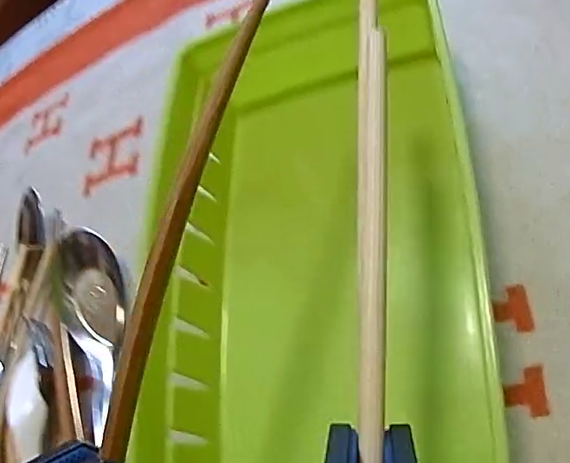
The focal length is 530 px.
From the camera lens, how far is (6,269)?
0.327 meters

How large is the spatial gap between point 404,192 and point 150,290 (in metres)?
0.105

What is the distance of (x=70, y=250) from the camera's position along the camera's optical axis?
0.827 feet

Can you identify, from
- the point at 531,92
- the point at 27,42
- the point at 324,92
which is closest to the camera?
the point at 531,92

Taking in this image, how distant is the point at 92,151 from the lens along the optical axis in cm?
32.4

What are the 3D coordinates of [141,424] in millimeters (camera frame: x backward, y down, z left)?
(-163, 62, 49)

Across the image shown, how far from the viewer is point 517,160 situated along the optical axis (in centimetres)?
18.4

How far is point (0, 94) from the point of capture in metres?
0.472

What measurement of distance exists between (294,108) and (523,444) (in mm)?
176

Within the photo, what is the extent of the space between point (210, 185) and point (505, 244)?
0.411 ft

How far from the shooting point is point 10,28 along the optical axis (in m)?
0.810

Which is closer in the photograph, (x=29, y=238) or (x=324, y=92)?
(x=324, y=92)

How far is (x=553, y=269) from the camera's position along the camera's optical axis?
16.0 cm

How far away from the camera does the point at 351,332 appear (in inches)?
7.27

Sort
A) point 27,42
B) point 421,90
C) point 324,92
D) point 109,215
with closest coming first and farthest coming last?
1. point 421,90
2. point 324,92
3. point 109,215
4. point 27,42

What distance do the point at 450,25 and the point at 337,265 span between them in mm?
128

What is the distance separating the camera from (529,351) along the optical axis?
0.502 feet

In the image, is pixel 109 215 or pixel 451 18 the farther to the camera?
pixel 109 215

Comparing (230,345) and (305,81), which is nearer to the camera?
(230,345)

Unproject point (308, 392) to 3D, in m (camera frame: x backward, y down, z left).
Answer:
(-0.183, 0.057, -0.008)

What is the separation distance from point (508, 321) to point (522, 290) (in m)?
0.012

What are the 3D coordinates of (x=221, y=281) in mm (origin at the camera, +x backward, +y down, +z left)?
(-219, 20, 26)
